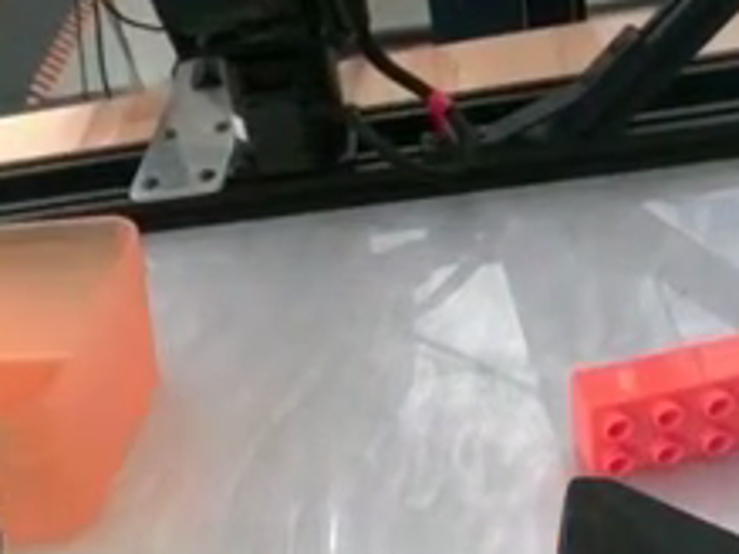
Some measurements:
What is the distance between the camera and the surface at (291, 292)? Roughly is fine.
Somewhere near 49 cm.
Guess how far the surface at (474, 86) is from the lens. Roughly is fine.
Looks like 60 cm.
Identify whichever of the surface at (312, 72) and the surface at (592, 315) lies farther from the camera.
It would be the surface at (312, 72).
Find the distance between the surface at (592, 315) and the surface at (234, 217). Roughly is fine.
Approximately 19 cm.
